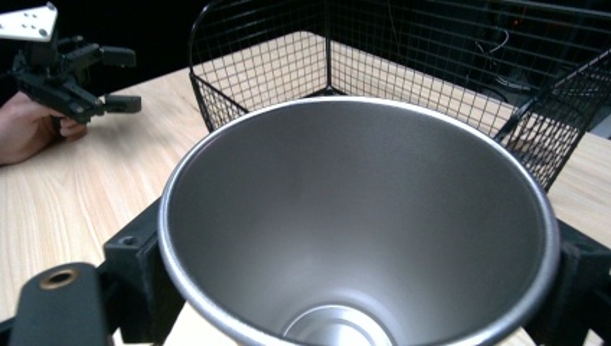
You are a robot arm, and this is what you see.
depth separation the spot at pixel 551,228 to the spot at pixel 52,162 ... 0.35m.
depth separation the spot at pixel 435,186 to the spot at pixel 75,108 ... 0.26m.
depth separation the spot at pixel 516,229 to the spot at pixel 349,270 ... 0.06m.
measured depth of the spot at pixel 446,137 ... 0.09m.
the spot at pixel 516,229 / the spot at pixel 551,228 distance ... 0.01m.
